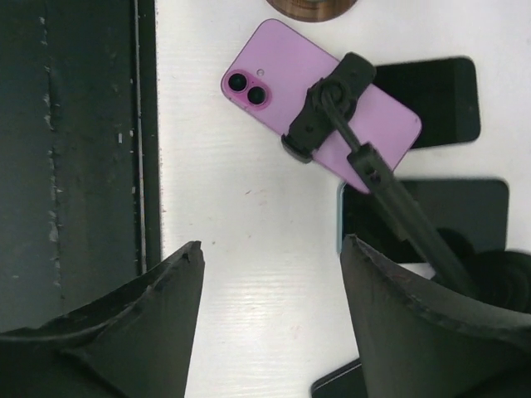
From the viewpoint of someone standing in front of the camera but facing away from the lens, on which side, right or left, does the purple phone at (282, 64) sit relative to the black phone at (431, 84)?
left
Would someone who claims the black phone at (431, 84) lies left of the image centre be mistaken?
yes
